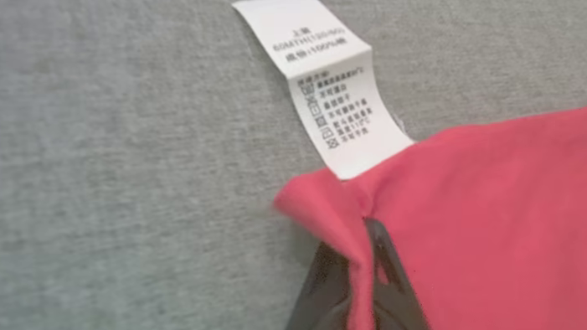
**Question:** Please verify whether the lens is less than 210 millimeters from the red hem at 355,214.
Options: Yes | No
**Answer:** Yes

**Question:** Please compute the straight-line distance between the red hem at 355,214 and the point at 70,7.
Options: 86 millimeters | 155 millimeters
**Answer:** 86 millimeters

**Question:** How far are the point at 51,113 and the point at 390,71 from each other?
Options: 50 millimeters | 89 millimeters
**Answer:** 89 millimeters

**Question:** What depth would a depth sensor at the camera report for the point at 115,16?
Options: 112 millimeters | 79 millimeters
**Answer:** 112 millimeters

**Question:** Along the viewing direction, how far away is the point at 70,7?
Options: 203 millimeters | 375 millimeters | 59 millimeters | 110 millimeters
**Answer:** 110 millimeters

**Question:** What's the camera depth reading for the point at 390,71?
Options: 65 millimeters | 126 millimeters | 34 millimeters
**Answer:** 126 millimeters

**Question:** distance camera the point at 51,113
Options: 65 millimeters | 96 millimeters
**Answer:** 96 millimeters

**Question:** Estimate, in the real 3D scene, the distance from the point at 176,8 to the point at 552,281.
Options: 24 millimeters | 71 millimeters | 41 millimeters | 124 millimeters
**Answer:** 124 millimeters

